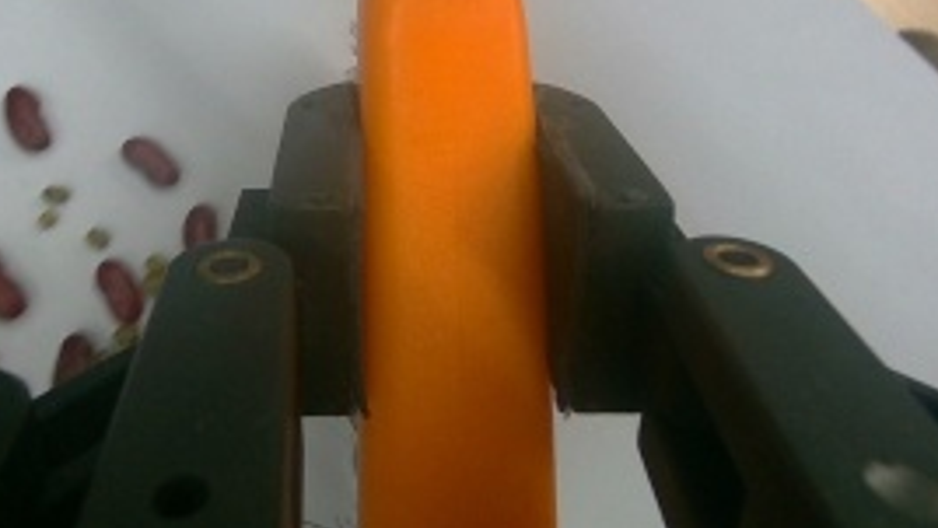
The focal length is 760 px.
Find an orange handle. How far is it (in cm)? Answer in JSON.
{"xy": [456, 435], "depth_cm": 8.1}
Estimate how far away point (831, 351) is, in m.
0.061
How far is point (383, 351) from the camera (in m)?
0.084
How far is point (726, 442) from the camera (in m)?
0.060
